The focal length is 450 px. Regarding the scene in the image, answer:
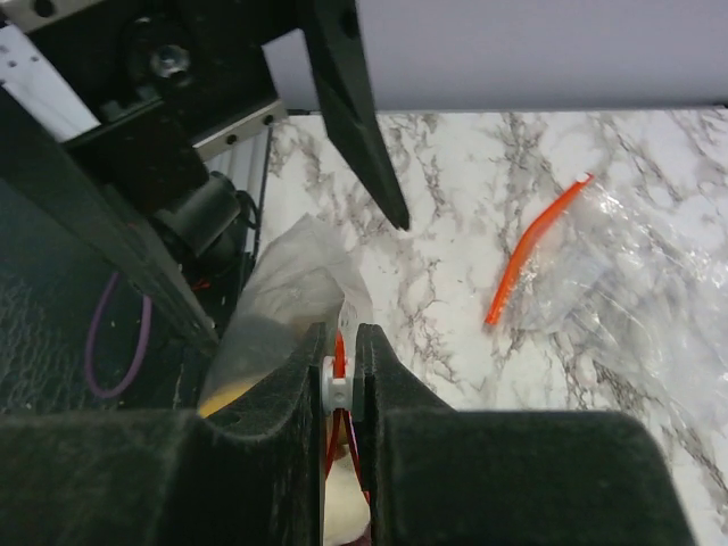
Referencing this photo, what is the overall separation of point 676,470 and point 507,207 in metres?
0.33

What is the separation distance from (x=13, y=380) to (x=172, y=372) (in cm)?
17.4

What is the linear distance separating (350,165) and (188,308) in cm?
9.3

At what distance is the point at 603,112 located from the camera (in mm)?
643

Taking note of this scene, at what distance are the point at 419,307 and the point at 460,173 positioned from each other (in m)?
0.20

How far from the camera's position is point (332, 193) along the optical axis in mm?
585

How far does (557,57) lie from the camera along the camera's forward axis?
23.95 inches

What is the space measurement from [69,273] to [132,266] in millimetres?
469

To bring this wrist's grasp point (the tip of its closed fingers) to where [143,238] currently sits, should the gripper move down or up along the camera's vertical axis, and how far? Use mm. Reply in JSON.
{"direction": "up", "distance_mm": 32}

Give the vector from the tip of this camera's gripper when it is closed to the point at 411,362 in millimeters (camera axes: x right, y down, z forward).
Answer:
(55, 75, 331)

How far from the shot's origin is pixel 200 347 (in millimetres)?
168

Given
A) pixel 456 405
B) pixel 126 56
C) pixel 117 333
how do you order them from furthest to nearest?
1. pixel 117 333
2. pixel 456 405
3. pixel 126 56

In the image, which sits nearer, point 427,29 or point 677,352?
point 677,352

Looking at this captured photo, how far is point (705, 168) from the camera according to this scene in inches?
23.33

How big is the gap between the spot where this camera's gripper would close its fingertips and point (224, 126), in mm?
118

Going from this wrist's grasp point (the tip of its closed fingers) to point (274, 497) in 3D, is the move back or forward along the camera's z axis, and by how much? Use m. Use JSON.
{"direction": "back", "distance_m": 0.096}

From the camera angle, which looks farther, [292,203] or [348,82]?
[292,203]

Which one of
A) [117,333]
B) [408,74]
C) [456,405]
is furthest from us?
[408,74]

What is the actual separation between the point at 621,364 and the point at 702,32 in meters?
0.45

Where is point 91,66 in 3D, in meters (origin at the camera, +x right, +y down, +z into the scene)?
(-0.100, -0.076, 0.162)

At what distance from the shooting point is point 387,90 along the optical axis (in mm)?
660

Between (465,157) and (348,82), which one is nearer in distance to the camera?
(348,82)

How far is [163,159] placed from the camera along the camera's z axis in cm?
18.9

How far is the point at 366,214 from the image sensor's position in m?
0.57

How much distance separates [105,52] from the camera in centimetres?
16.1

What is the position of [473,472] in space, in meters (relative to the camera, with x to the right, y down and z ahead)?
(0.008, 0.014, 0.032)

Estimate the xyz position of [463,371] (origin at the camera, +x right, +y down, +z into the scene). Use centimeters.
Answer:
(10.3, 10.2, 47.4)
